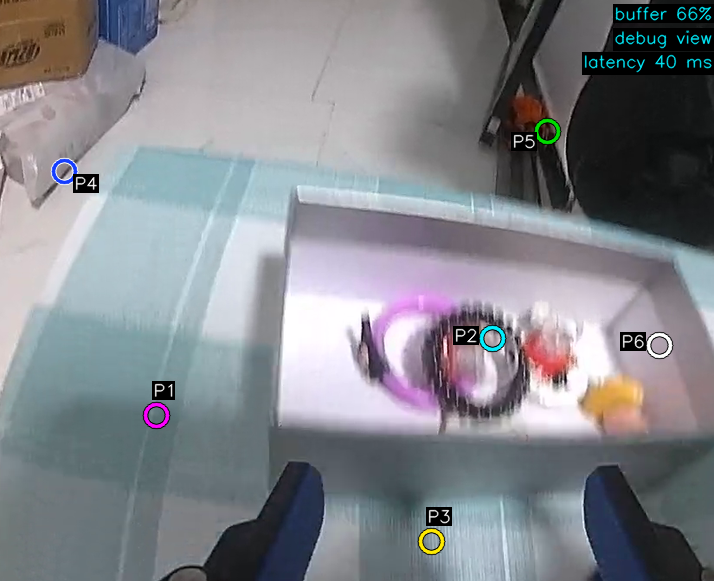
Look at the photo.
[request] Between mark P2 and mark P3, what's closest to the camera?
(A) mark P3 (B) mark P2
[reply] A
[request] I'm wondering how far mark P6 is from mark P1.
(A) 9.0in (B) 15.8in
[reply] A
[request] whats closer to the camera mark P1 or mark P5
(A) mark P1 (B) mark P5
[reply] A
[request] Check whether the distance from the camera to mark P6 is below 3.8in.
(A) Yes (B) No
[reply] B
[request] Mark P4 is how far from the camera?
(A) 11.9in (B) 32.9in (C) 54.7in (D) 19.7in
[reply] B
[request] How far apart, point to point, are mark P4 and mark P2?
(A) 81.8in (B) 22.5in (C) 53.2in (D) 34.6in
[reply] D
